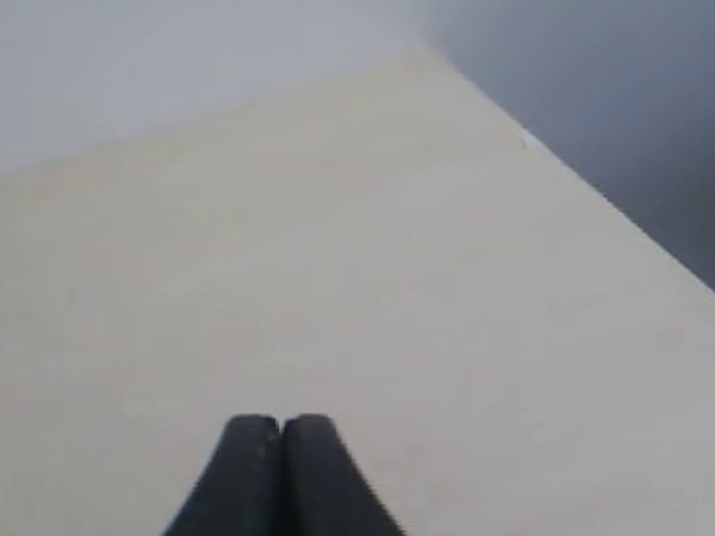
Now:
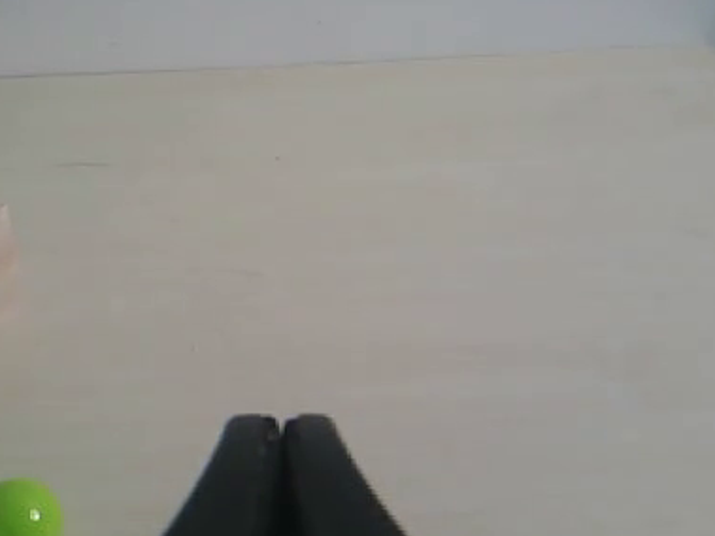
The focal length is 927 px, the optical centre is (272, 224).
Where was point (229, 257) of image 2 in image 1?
[50, 432]
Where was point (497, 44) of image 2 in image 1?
[252, 98]
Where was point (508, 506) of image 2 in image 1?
out of view
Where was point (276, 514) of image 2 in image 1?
on the gripper
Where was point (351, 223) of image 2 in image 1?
[155, 359]
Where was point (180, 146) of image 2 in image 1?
out of view
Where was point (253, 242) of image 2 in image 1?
[70, 407]
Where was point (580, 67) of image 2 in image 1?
[329, 105]
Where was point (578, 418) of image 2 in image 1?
hidden
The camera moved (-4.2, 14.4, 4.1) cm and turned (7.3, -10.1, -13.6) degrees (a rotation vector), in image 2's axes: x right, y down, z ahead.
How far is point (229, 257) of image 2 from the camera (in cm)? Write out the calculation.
Same point in image 1: (50, 432)
Lens distortion: small
Without the rotation = (50, 432) rotated by (-7.3, 10.1, 13.6) degrees = (155, 511)
Disparity in y = 511 - 257 = 254 px
Pixels from centre = 511 - 224 = 287 px
Depth = (focal length · move down - pixels from centre · move ahead) / disparity = (927 · 14.4 - 287 · 4.1) / 254 = (13348.8 - 1176.7) / 254 = 12172.1 / 254 = 47.9 cm
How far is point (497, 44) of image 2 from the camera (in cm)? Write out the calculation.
Same point in image 1: (252, 98)
Lens distortion: small
Without the rotation = (252, 98) rotated by (-7.3, 10.1, 13.6) degrees = (431, 233)
Disparity in y = 233 - 44 = 189 px
Pixels from centre = 233 - 224 = 9 px
Depth = (focal length · move down - pixels from centre · move ahead) / disparity = (927 · 14.4 - 9 · 4.1) / 189 = (13348.8 - 36.9) / 189 = 13311.9 / 189 = 70.4 cm
